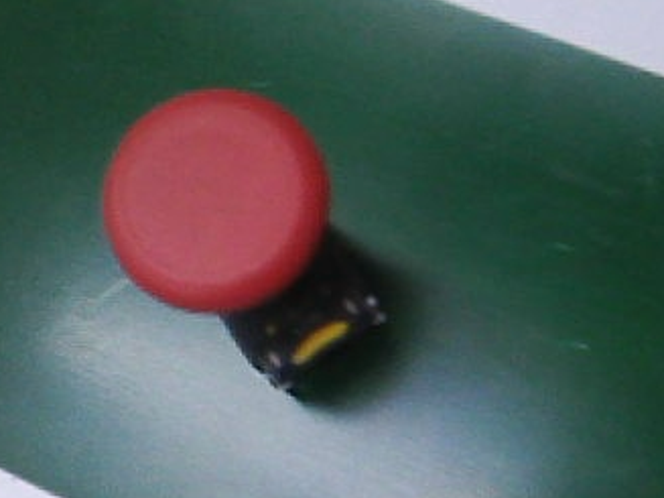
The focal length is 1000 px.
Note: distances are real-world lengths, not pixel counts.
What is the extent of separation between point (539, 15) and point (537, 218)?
0.379 ft

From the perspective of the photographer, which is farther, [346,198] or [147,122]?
[346,198]

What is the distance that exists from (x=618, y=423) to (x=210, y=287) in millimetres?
105

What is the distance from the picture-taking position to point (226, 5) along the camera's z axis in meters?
0.259

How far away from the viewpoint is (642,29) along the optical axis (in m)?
0.317

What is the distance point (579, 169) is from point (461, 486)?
0.257ft

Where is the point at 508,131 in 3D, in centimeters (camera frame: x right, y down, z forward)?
(4.2, -2.8, 23.8)

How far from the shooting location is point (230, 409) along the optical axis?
228 mm

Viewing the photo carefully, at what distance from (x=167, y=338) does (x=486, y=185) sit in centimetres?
8.3

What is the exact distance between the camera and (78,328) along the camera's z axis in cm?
23.8

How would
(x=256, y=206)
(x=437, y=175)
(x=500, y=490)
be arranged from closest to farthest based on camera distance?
(x=256, y=206)
(x=500, y=490)
(x=437, y=175)

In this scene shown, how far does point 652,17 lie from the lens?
1.042 feet

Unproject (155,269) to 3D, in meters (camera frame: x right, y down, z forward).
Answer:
(-0.028, 0.003, 0.158)

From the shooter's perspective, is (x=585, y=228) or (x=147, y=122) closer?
(x=147, y=122)

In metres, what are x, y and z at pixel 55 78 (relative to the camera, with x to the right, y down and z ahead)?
(-0.069, -0.043, 0.259)

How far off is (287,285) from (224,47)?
0.112 metres

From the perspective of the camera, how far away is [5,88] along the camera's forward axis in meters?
0.261

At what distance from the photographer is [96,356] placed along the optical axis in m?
0.236

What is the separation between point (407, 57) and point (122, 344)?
0.319 ft

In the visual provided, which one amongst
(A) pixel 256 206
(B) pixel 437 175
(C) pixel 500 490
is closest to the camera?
(A) pixel 256 206

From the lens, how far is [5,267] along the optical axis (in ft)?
0.806

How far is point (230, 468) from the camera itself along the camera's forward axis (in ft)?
0.733
